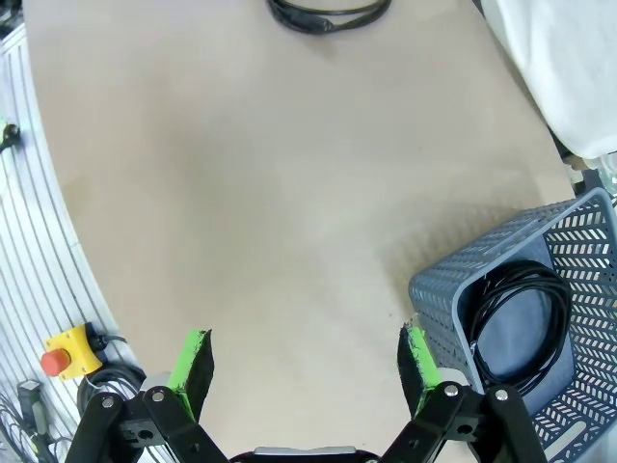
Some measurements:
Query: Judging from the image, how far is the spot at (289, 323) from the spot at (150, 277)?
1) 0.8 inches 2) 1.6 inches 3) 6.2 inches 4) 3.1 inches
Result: 3) 6.2 inches
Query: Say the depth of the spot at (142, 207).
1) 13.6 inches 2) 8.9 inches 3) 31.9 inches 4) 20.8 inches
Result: 1) 13.6 inches
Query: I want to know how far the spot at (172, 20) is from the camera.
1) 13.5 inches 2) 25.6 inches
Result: 1) 13.5 inches
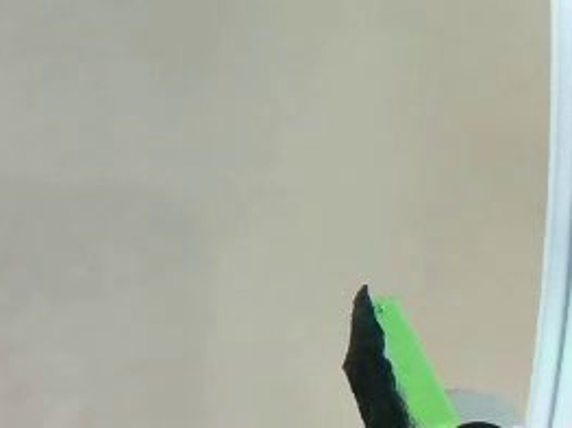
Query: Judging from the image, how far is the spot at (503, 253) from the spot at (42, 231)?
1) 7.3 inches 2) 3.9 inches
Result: 1) 7.3 inches
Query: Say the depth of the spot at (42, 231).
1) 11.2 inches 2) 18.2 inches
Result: 1) 11.2 inches
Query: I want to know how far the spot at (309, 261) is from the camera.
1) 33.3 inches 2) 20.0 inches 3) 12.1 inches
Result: 3) 12.1 inches
